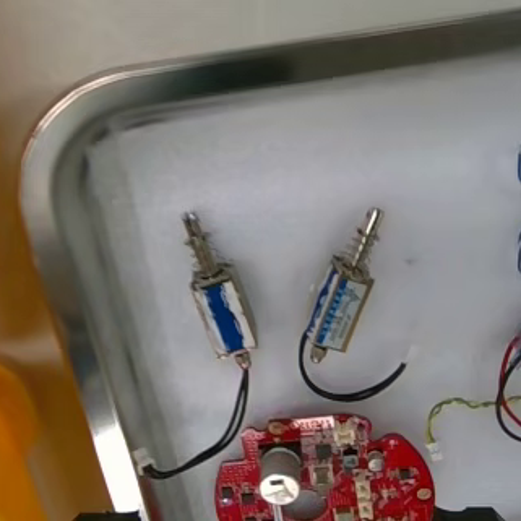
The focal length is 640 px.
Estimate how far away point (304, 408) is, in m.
0.256
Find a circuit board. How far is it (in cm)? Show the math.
Location: (364, 499)
Edges: (216, 500), (432, 500)
Apparent size = 432 - 216 = 216 px
True size ≈ 8.9 cm
Distance = focal length × true size / apparent size = 640 × 8.9 / 216 = 26.4 cm
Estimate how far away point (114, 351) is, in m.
0.218
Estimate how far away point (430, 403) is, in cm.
26.5
